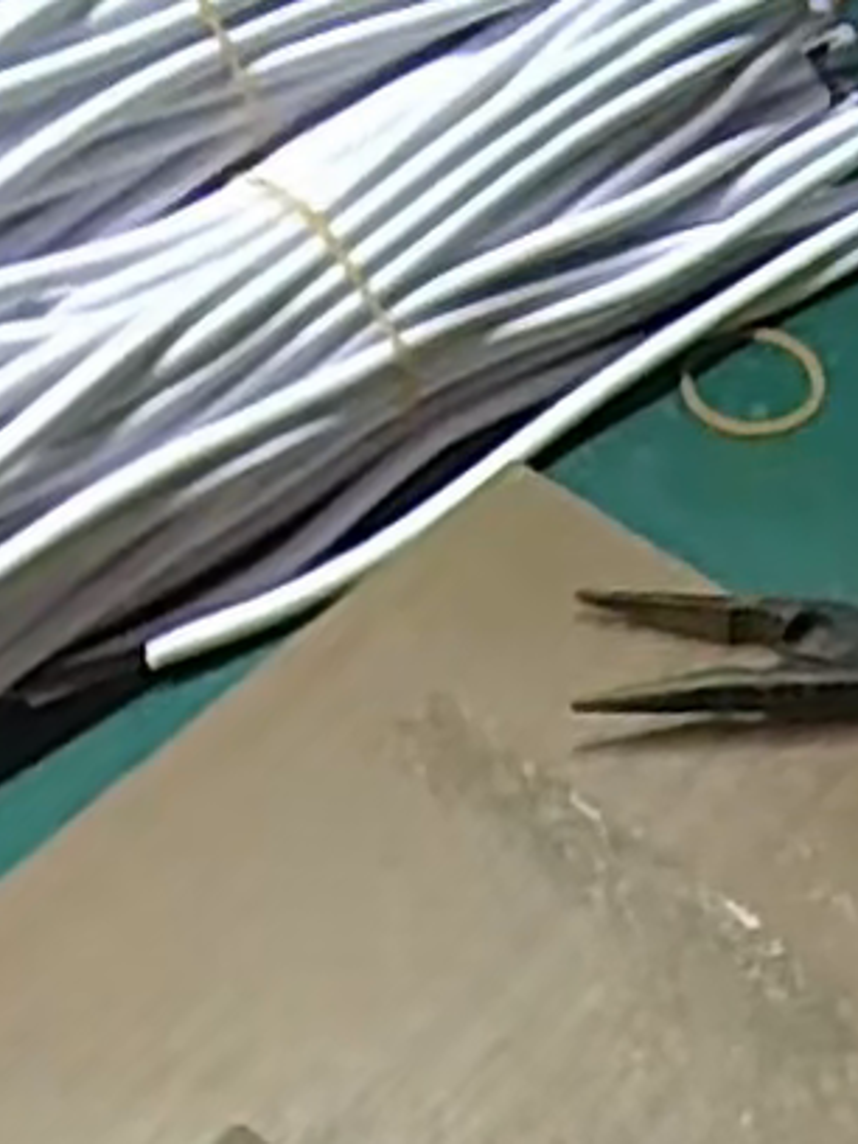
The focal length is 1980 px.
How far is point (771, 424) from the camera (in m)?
0.420
